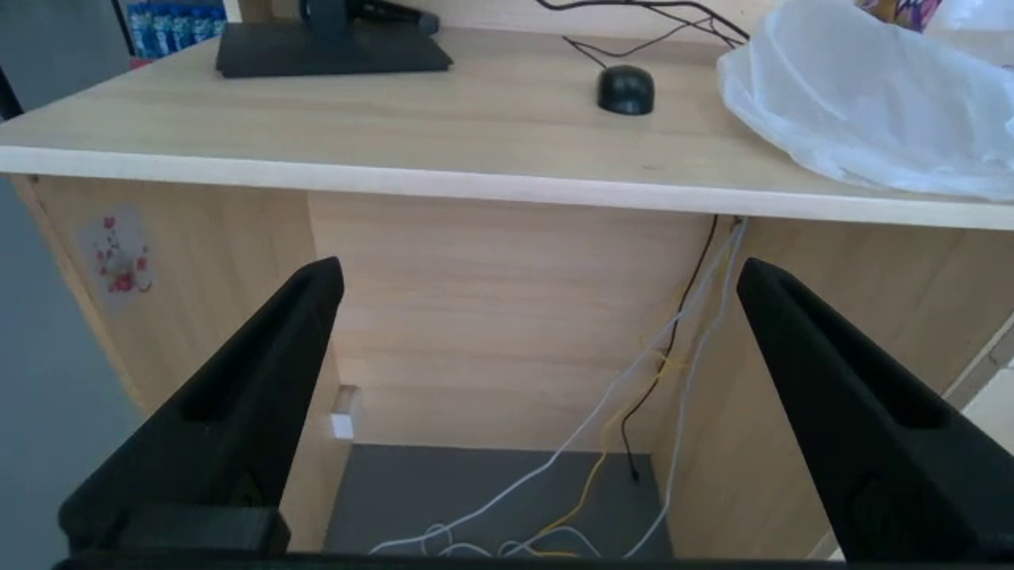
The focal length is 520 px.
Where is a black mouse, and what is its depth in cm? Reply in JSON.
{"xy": [625, 81], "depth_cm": 47.5}
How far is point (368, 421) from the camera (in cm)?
126.4
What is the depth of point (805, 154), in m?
0.391
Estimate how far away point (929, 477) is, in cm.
7.2
